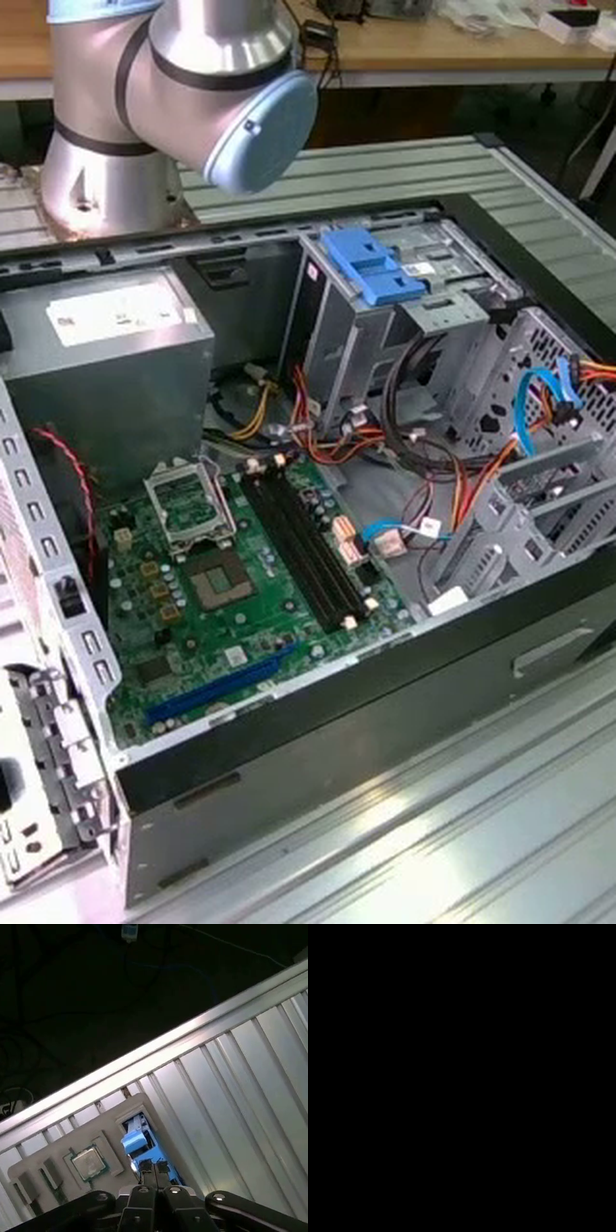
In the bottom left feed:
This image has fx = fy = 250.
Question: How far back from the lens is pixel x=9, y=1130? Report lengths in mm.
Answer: That's 323 millimetres.

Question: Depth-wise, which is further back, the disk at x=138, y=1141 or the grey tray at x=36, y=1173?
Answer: The grey tray sits farther back.

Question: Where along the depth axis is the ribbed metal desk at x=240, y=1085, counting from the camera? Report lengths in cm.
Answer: That's 35.0 centimetres.

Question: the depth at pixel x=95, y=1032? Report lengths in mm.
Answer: I'd say 1145 millimetres.

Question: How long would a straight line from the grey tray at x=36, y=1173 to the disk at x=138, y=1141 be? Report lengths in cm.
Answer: About 21.6 centimetres, straight-line.

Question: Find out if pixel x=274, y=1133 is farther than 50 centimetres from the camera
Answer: no

